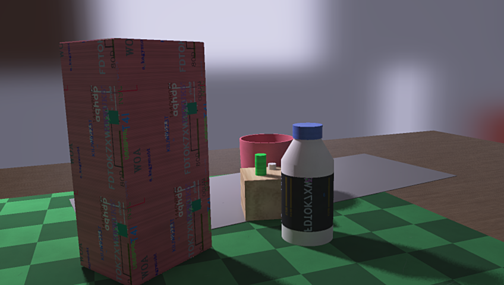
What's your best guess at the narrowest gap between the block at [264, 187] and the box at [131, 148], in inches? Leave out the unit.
3.1
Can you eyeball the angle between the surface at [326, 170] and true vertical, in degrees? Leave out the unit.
0
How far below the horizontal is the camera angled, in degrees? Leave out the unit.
10
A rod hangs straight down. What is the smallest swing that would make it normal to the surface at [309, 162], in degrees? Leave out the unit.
59
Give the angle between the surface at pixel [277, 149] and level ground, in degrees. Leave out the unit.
89
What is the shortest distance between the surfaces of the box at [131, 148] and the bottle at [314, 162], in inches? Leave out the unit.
3.0
